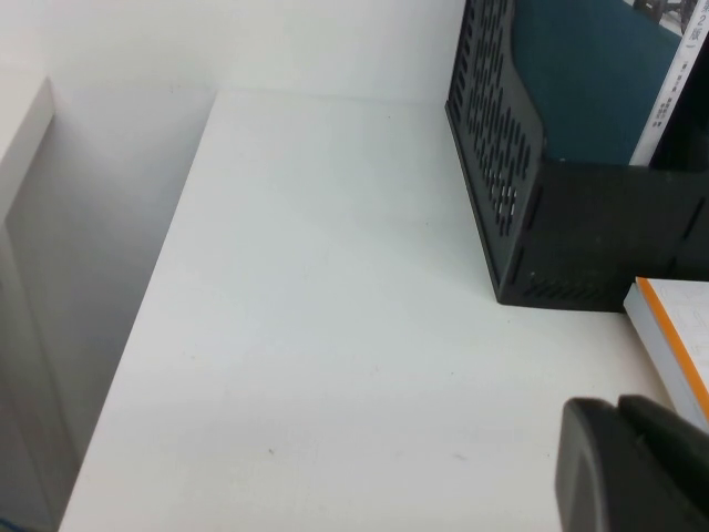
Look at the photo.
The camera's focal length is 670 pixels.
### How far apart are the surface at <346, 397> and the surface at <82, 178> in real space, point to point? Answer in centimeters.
41.0 cm

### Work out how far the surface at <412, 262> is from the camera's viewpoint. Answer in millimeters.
415 mm

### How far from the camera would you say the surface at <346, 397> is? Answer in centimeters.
32.3 cm

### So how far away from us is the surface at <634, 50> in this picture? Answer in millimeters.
376 mm

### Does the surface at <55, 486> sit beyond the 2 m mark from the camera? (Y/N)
N

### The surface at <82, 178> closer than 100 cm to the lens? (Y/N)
Y

